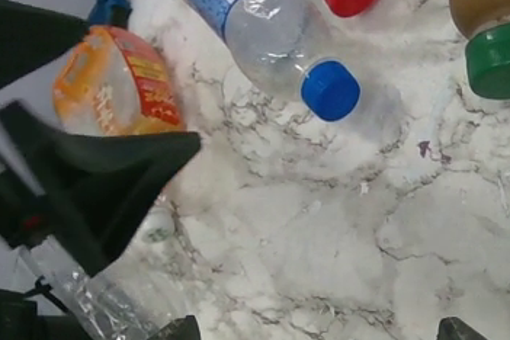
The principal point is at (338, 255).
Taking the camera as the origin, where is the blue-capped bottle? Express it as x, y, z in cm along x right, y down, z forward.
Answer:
(-4.1, -13.7, 33.9)
